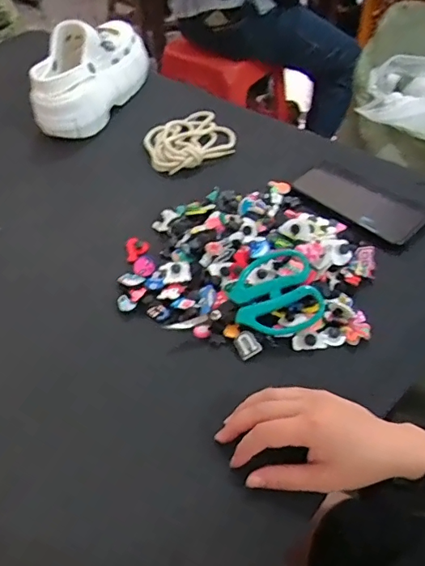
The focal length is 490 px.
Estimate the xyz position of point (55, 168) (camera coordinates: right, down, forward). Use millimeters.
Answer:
(-253, -184, 797)

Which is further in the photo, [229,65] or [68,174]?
[229,65]

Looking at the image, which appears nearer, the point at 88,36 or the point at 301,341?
the point at 301,341

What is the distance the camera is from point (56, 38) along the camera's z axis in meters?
0.75

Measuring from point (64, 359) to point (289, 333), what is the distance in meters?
0.24

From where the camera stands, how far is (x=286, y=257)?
497 mm

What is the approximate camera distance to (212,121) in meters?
0.74

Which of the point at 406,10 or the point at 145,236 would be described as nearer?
the point at 145,236

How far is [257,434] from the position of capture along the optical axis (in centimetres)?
38.2

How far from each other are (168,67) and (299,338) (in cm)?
131.1

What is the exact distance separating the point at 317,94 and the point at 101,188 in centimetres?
130.4

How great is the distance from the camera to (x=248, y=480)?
37.9 centimetres

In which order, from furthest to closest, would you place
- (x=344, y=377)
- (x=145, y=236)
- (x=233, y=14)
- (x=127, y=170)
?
(x=233, y=14) > (x=344, y=377) > (x=127, y=170) > (x=145, y=236)

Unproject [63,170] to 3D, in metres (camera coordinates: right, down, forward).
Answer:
(-0.242, -0.181, 0.802)

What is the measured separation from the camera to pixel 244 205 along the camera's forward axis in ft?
1.88

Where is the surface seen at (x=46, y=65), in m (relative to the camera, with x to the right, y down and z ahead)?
(-0.241, -0.314, 0.728)

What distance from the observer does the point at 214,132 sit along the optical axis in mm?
721

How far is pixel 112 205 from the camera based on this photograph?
0.84m

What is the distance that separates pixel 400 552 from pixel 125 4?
8.655 feet

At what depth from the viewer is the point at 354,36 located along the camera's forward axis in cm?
176.4

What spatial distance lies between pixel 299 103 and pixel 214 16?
702mm

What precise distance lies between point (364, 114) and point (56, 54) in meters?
0.49

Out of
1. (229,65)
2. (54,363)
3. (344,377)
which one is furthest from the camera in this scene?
(229,65)
